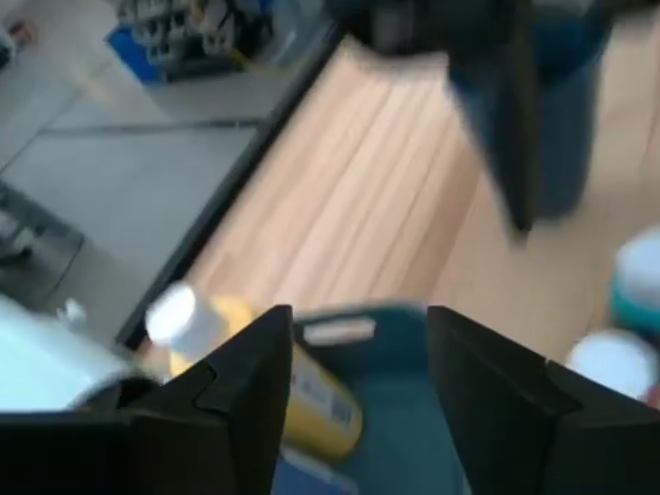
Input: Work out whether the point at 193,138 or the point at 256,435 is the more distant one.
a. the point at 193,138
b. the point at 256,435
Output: a.
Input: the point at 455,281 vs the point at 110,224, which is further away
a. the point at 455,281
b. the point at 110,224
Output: b.
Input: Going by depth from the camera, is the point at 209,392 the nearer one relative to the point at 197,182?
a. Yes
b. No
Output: a.
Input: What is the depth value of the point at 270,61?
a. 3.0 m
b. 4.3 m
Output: a.
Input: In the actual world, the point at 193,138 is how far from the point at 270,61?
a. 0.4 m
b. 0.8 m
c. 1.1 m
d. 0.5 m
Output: b.
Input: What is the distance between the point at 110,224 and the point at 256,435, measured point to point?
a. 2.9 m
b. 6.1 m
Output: a.
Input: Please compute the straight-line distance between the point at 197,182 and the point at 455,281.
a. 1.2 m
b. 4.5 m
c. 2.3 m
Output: c.
